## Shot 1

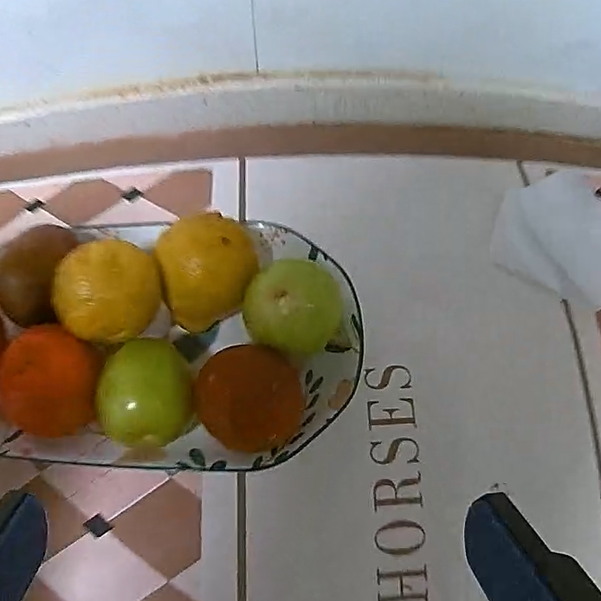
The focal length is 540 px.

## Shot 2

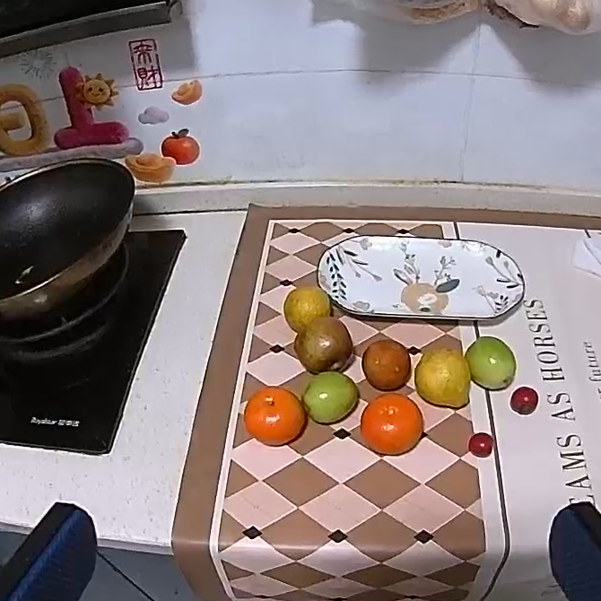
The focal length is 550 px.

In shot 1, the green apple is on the left.
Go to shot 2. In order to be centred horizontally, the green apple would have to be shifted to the left.
